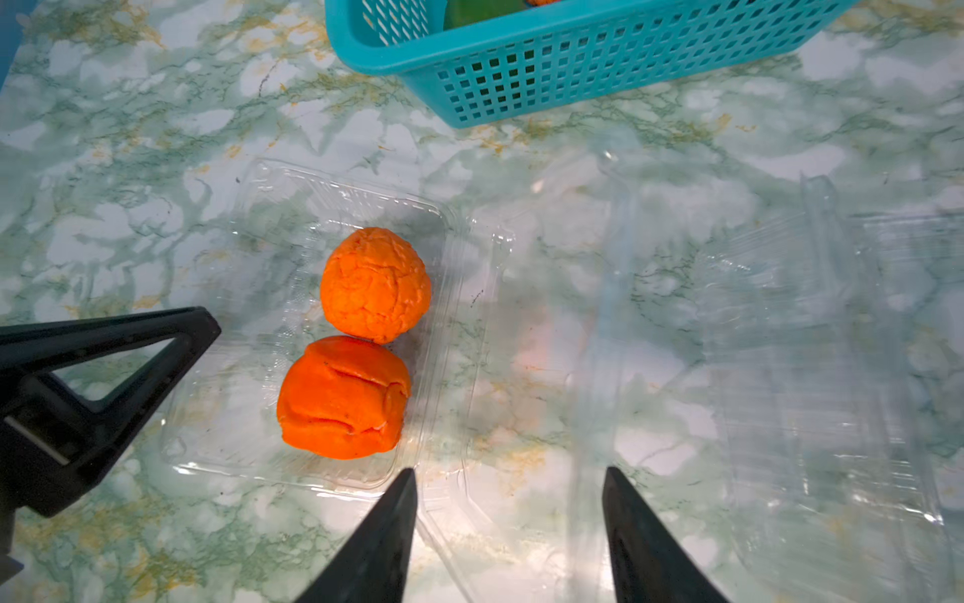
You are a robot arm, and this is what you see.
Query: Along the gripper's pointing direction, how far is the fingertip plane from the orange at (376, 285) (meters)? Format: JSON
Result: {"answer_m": 0.12}
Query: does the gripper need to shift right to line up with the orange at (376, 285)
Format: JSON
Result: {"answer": false}
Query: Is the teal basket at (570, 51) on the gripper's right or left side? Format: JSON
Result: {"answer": "right"}
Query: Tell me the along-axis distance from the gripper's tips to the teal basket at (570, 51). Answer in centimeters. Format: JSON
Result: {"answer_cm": 18}
